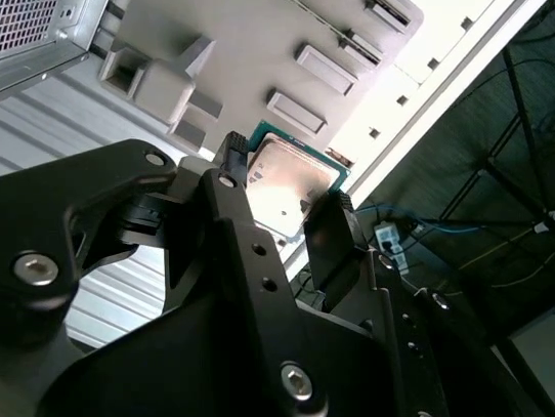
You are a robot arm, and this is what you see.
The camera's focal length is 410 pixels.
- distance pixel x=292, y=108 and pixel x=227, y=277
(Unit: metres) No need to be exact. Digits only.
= 0.31
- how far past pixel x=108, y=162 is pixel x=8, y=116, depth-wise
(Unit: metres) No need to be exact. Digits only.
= 0.30
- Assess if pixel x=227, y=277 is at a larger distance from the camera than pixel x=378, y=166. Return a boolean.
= false
